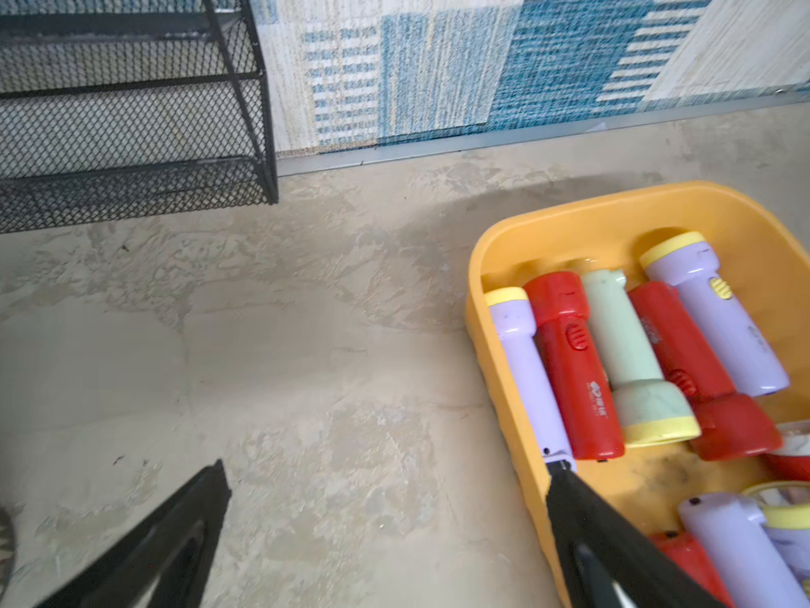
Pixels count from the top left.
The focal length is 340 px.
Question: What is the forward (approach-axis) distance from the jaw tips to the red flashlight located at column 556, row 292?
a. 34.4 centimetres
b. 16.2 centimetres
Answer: b

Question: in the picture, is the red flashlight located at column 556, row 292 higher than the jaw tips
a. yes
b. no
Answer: a

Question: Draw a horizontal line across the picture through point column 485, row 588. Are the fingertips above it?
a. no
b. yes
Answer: b

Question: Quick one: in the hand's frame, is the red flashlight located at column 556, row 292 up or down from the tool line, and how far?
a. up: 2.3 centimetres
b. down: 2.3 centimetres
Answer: b

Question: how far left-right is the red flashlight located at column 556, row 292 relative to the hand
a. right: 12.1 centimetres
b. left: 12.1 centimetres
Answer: a

